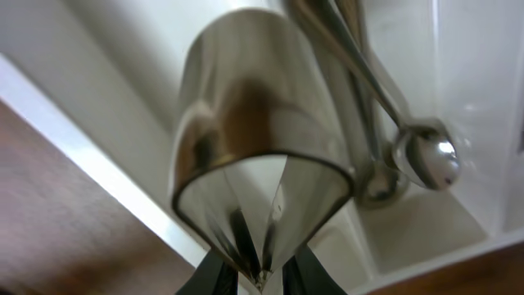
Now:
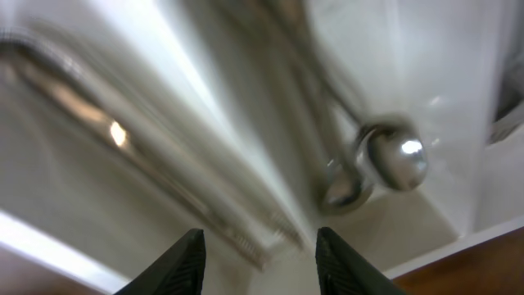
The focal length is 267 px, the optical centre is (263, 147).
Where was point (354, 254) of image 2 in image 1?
on the gripper
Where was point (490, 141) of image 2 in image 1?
[519, 148]
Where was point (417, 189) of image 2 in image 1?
[449, 190]
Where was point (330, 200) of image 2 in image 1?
[369, 193]
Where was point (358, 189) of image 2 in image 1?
[394, 186]
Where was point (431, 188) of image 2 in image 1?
[463, 190]
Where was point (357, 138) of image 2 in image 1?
[396, 139]
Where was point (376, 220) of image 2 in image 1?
[408, 217]
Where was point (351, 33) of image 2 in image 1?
[398, 48]
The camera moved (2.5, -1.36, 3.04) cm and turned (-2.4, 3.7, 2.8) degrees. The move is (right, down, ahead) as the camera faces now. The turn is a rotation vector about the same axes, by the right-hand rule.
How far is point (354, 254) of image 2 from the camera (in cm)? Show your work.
Same point in image 1: it moves with the camera, so can't triangulate
Depth ≈ 7.2 cm
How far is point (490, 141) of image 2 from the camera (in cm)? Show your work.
Same point in image 1: (519, 148)
Lens distortion: small
With the camera's turn undone = (519, 148) rotated by (2.4, -3.7, -2.8) degrees = (488, 126)
Disparity in y = 126 - 141 = -15 px
Pixels from centre = 126 - 147 = -21 px
Depth = (focal length × move down - pixels from centre × move ahead) / disparity = (267 × (-1.36) - (-21) × 3.04) / (-15) = (-363.12 - (-63.84)) / (-15) = -299.28 / (-15) = 20.0 cm
